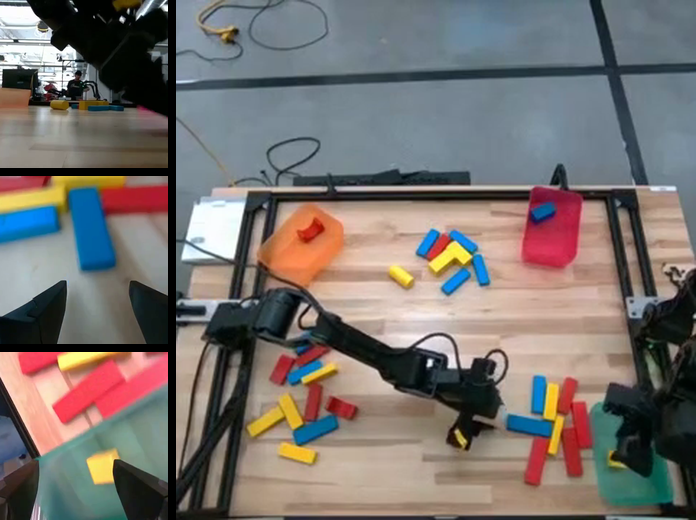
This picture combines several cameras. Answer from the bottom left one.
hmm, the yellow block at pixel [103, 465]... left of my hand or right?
Right.
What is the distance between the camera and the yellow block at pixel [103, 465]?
Around 195 mm.
